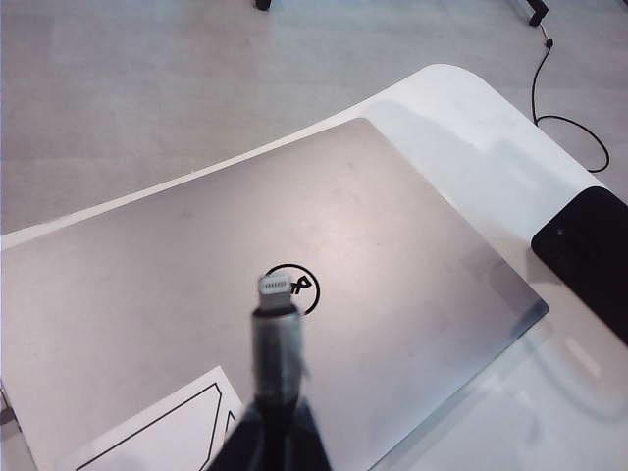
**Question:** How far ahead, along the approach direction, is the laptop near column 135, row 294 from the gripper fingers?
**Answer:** 0.157m

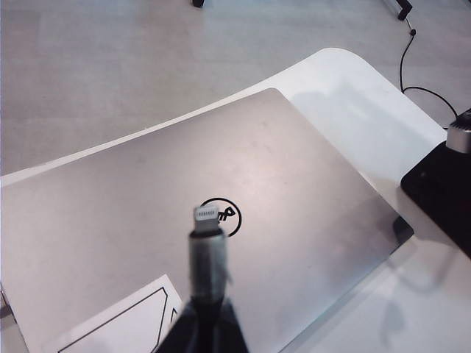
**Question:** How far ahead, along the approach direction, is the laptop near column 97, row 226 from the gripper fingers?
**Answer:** 0.152m

